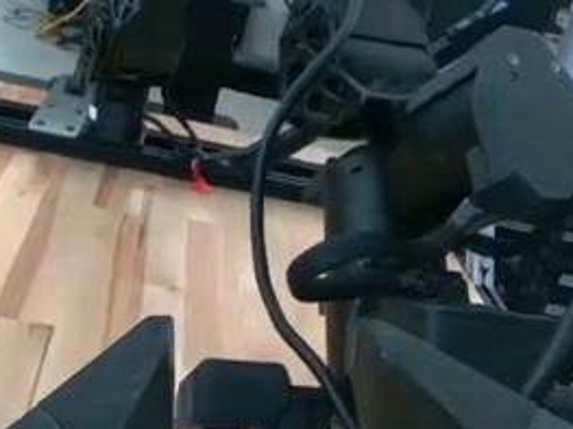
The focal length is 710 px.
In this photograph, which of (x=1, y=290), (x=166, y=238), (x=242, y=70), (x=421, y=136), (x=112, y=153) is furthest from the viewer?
(x=242, y=70)

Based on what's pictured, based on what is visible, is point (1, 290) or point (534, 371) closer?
point (534, 371)

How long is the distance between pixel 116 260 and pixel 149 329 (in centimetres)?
45.9

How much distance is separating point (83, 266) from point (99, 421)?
474 mm

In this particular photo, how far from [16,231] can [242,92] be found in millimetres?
537

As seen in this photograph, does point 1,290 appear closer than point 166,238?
Yes

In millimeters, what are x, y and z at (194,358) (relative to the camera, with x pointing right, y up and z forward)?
(-62, -96, 466)

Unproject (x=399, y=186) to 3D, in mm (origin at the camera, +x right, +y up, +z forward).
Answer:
(48, 12, 312)

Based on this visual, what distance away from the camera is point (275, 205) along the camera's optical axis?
712 millimetres

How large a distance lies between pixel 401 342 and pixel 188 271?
47.3cm

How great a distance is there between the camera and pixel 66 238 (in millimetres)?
551

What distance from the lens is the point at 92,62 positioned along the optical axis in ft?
2.24

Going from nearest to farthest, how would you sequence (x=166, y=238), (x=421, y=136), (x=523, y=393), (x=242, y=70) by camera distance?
(x=523, y=393)
(x=421, y=136)
(x=166, y=238)
(x=242, y=70)

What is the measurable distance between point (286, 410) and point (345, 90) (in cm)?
14.3

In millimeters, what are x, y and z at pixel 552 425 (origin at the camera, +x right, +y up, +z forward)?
(26, -21, 73)

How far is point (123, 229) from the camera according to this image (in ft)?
1.92

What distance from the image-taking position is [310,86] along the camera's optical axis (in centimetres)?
34.0

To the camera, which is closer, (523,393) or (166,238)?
(523,393)

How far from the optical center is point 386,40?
34.5cm

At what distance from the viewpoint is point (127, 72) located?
0.67 metres

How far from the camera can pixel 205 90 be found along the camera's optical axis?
1.00 meters

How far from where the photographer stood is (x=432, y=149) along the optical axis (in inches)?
11.50

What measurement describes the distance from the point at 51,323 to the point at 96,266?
3.29 inches
